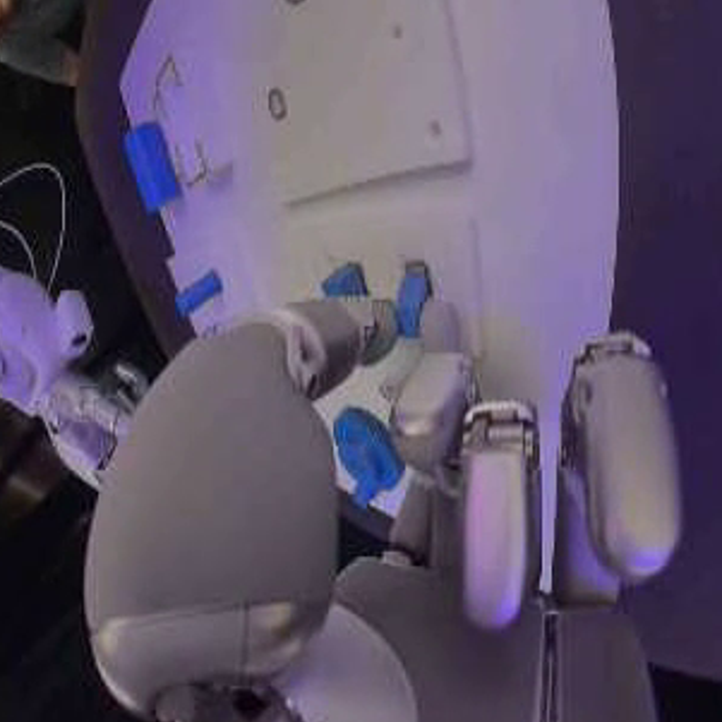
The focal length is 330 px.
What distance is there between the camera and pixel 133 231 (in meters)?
0.377

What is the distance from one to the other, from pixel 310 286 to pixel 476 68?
129 mm

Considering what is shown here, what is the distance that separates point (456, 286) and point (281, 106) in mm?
107

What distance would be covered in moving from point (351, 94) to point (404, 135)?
2.7cm

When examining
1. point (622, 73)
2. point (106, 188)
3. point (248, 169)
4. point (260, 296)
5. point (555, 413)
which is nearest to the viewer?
point (622, 73)

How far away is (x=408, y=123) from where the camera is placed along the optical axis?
0.109 m

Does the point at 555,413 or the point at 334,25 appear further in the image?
the point at 555,413

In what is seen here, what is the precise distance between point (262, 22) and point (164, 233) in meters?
0.257

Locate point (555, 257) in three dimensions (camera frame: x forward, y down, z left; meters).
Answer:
(0.105, -0.031, -0.071)

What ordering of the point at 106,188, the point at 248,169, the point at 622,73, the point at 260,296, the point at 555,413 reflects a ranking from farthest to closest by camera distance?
the point at 106,188, the point at 260,296, the point at 248,169, the point at 555,413, the point at 622,73

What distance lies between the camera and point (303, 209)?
17.0cm

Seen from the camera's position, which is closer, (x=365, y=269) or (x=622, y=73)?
(x=622, y=73)

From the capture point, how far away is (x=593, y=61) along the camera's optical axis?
6.8 centimetres

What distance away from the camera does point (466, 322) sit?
0.448 feet

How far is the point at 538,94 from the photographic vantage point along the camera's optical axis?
3.28 inches

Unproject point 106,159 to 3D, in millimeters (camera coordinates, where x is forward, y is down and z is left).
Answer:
(339, -223, 349)

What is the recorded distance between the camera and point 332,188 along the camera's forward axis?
0.144m

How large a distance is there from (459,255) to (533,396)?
63mm

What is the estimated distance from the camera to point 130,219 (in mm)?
365

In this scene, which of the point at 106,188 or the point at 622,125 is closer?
the point at 622,125

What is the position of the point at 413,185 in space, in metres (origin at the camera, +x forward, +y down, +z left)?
(0.127, -0.058, -0.021)

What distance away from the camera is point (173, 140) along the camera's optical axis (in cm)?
19.8
